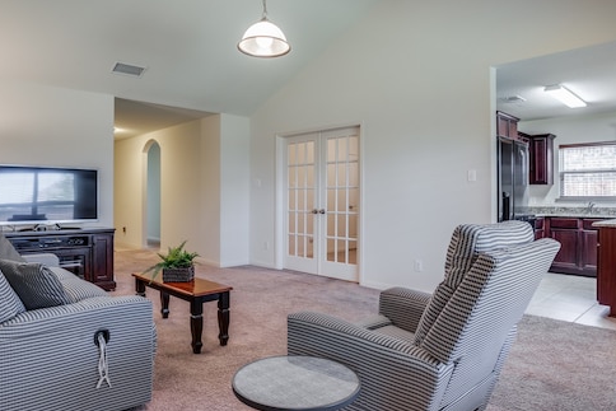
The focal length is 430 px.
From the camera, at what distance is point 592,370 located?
275cm

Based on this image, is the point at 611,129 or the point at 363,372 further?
the point at 611,129

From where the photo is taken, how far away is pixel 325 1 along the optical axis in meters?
4.72

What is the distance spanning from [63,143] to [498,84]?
4.97 metres

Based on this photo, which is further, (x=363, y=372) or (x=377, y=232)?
(x=377, y=232)

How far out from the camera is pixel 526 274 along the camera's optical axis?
157cm

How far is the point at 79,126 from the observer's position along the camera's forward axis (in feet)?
16.6

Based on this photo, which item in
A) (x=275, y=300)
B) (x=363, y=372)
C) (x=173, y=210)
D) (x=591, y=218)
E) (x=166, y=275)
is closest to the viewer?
(x=363, y=372)

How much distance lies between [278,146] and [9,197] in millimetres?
3346

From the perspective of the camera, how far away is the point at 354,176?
5423 mm

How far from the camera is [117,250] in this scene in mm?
8241

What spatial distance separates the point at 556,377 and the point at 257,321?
2.13 metres

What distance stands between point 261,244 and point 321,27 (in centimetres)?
315

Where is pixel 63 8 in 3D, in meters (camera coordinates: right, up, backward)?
(-2.21, 1.78, -3.82)

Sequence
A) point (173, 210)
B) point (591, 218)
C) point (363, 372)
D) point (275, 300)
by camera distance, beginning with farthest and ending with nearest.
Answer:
point (173, 210) > point (591, 218) > point (275, 300) > point (363, 372)

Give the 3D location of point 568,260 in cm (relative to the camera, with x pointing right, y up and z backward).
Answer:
(357, -75, -616)

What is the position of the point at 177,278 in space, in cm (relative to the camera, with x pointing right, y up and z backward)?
(-96, -53, -315)

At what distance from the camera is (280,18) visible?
4.75 meters

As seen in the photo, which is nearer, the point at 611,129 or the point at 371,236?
the point at 371,236

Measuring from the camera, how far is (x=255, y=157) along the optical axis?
21.6 ft

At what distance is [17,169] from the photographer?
174 inches

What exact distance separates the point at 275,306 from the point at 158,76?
3.12 meters

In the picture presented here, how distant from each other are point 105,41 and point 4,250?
251 centimetres
